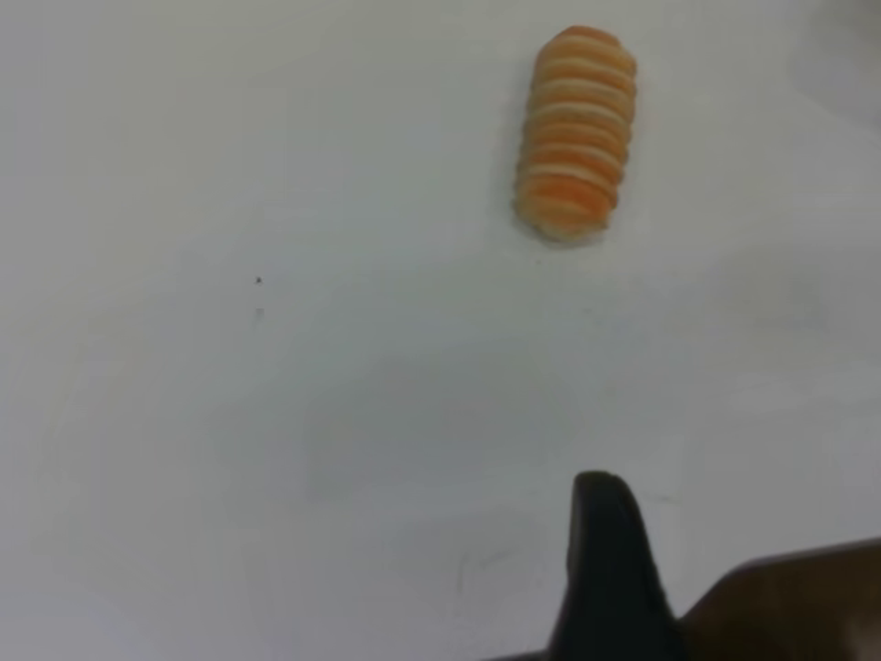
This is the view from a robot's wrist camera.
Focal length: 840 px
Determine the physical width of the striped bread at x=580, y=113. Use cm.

About 6 cm

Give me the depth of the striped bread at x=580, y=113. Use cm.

About 45 cm

